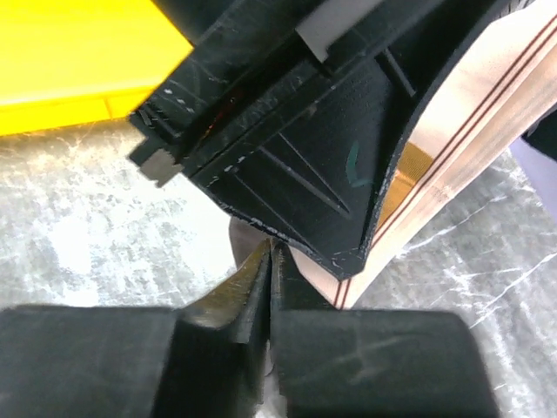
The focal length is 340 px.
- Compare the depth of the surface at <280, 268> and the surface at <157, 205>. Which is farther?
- The surface at <157, 205> is further.
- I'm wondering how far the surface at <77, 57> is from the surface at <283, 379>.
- About 49.0 centimeters, straight-line.
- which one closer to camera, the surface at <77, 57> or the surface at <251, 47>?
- Closer: the surface at <251, 47>
